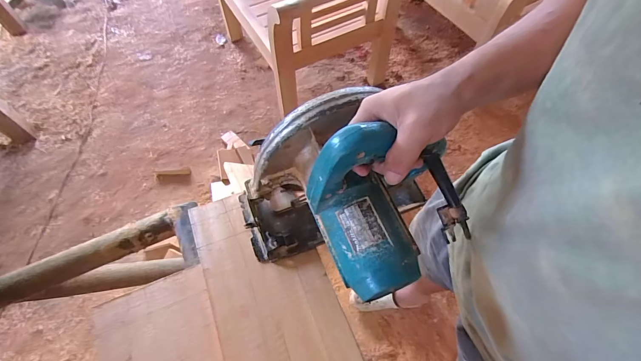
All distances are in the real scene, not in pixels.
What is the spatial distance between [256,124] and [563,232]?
1.48 metres

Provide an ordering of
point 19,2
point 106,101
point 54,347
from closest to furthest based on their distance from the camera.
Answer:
point 54,347, point 106,101, point 19,2

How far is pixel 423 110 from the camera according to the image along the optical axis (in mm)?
310

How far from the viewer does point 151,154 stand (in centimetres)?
148.0

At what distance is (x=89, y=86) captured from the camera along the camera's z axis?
1669mm

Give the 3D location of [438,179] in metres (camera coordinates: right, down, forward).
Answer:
(0.135, -0.001, 0.382)

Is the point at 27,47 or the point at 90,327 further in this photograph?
the point at 27,47

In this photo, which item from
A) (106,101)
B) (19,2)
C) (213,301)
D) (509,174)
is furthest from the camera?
(19,2)

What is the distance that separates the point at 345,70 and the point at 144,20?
1190mm

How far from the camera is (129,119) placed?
1578 millimetres

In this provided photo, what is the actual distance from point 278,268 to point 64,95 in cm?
178.3

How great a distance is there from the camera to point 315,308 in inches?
16.53

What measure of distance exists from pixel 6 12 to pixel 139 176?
1214mm

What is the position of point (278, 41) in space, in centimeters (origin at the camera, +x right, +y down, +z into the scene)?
(-15.3, -50.3, 120.1)

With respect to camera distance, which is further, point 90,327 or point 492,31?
point 492,31

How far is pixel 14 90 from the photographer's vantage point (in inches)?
63.52

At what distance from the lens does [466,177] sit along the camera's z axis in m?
0.55

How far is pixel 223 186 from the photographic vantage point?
1373 millimetres

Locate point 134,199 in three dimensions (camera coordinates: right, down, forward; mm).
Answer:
(-770, 80, 1372)

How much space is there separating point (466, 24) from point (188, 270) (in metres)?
1.56

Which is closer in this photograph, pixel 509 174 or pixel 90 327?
pixel 509 174

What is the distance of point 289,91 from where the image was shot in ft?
4.95

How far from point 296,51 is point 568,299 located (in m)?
1.27
